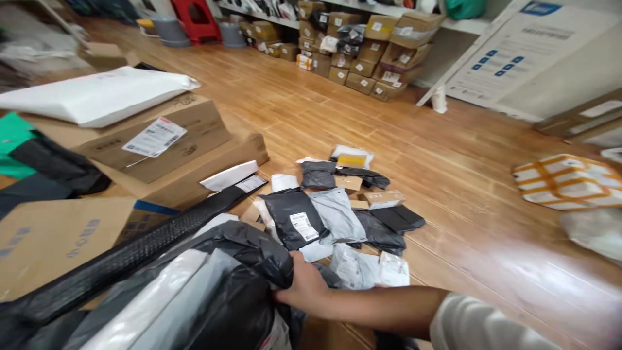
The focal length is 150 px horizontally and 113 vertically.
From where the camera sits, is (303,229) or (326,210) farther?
(326,210)

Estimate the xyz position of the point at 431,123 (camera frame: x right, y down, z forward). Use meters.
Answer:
(1.096, -0.603, 1.353)

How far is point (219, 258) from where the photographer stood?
0.22 meters

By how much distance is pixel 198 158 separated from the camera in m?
0.53

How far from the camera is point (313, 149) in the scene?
942 mm

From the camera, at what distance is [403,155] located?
1054 mm

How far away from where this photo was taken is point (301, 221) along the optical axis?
58.0 cm

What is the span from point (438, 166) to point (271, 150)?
112.3cm

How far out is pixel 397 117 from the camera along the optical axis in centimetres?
128.6

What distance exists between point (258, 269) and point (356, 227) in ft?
1.37

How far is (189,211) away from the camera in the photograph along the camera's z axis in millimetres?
534

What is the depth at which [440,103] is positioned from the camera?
140.9 centimetres

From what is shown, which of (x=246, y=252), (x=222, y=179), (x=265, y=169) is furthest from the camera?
(x=265, y=169)

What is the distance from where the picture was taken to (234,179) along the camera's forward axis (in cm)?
65.8

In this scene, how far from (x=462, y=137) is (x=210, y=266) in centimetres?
185.6

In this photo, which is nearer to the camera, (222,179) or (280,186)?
(222,179)

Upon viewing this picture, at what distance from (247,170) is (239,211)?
256 millimetres

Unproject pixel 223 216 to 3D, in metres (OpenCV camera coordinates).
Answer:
(-0.303, 0.202, 0.543)

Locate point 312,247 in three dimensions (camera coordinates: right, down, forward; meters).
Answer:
(0.014, 0.386, 0.603)

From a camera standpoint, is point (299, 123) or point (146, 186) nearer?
point (146, 186)

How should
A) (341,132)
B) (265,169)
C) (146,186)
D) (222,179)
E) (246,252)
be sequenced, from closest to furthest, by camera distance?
(246,252) < (146,186) < (222,179) < (265,169) < (341,132)

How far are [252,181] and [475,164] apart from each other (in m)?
1.51

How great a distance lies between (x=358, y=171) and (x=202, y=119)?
627 mm
